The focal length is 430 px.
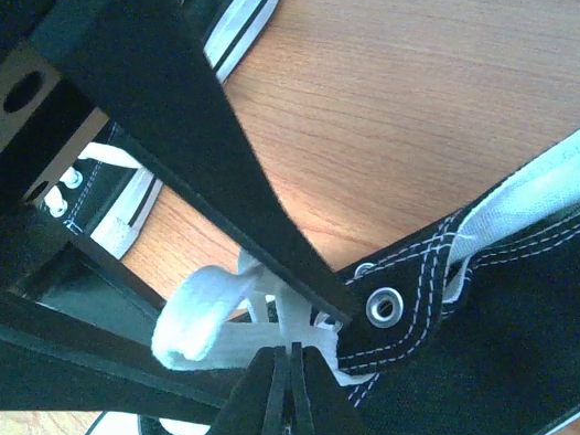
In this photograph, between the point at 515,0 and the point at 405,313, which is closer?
the point at 405,313

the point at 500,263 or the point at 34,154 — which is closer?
the point at 34,154

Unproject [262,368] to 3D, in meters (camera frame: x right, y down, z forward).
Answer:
(-0.005, 0.028, 0.079)

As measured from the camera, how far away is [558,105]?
0.528 ft

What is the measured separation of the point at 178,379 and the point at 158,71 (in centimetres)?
6.1

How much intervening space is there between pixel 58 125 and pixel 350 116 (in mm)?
136

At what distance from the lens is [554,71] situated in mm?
166

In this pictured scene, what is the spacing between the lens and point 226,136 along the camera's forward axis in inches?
2.67

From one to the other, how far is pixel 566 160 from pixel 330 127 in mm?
116

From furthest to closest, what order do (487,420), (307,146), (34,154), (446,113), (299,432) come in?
(307,146) > (446,113) > (487,420) > (34,154) > (299,432)

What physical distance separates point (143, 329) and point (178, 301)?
3.7cm

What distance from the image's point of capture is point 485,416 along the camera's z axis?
11.9cm

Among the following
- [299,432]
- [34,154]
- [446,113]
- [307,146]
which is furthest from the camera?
[307,146]

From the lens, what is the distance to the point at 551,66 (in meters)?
0.17

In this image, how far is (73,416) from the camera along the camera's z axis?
0.23 meters

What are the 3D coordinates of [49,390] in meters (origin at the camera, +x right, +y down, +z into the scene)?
(-0.041, 0.029, 0.072)

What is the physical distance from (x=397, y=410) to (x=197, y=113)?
10.7cm

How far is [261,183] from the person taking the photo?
7.4 centimetres

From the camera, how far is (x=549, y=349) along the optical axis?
4.55 inches

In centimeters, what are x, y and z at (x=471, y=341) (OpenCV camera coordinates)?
(5.3, 3.6, 12.5)

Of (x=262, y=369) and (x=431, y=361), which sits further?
(x=431, y=361)

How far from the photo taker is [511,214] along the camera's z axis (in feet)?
0.37
